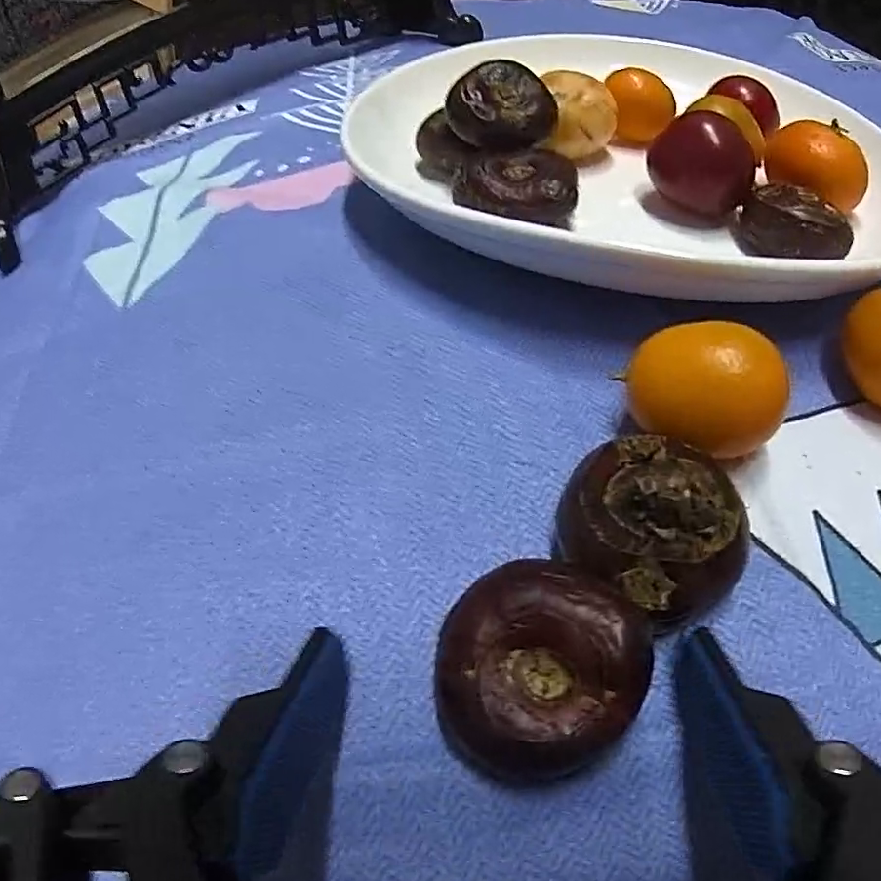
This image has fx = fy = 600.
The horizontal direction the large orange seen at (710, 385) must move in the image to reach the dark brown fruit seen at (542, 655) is left.
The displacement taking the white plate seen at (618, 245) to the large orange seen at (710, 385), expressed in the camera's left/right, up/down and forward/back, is 2 centimeters right, 4 centimeters down and 1 centimeter back.
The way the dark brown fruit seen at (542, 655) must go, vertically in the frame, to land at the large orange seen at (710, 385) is up.
